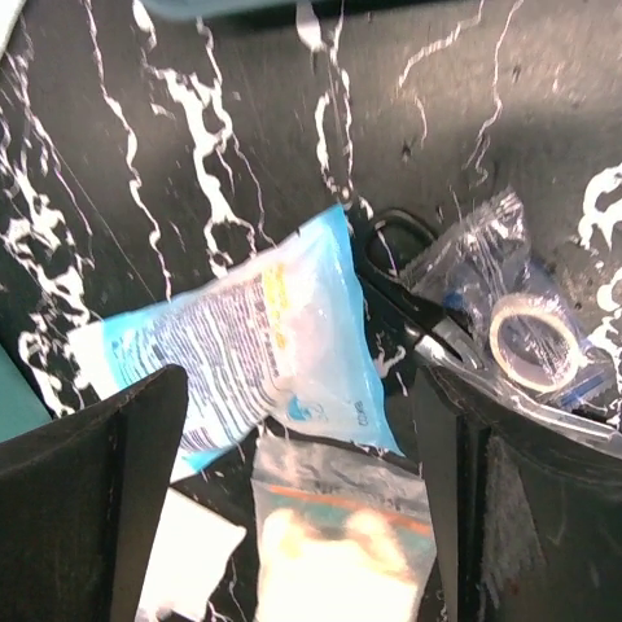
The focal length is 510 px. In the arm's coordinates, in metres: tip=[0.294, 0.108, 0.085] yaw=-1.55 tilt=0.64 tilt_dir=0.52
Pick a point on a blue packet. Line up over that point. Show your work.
Blue packet: at (267, 340)
Going straight down, the gripper lands at: (342, 325)
Offset right in the picture ≈ -0.029 m
Offset up in the picture ≈ -0.009 m
Picture right, in the arm's axes = (cos(yaw), sin(yaw)) = (cos(-1.55), sin(-1.55)) = (0.021, -1.000)
Picture up, in the arm's axes = (-sin(yaw), cos(yaw)) = (1.000, 0.021)
Move = offset right * picture right + offset up * picture up = -0.029 * (0.021, -1.000) + (-0.009) * (1.000, 0.021) = (-0.010, 0.029) m
New position = tip + move = (0.294, 0.108) + (-0.010, 0.029) = (0.284, 0.137) m
Distance to move = sqrt((-0.010)^2 + 0.029^2) = 0.031 m
Lined up before moving (within 0.02 m)? 0.031 >= 0.02, so no
